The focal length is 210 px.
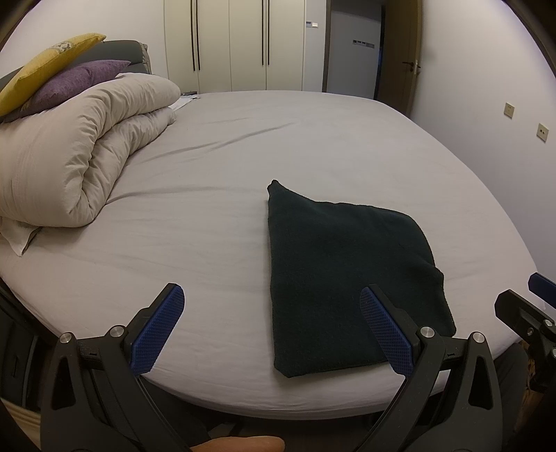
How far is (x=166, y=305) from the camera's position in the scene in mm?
86

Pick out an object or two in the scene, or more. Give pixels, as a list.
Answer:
- rolled beige duvet [80,150]

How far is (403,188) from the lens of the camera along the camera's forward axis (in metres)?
0.46

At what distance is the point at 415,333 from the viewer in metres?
0.06

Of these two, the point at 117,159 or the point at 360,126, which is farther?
the point at 360,126

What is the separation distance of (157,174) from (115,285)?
0.35 metres

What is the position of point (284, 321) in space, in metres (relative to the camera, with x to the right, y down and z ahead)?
(0.011, 0.102, 0.227)

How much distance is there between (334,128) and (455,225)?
0.57 m

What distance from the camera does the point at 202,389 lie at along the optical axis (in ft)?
0.57

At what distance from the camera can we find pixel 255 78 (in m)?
2.16

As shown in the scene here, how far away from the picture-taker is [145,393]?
0.04 m

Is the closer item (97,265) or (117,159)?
(97,265)

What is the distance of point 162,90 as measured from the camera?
0.70m

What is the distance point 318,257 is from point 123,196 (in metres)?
0.49

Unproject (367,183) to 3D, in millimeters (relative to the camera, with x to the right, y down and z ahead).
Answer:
(222, -113, 465)

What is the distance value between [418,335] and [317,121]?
0.91m

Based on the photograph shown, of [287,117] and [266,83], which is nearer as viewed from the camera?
[287,117]

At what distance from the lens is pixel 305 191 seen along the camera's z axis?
0.43m
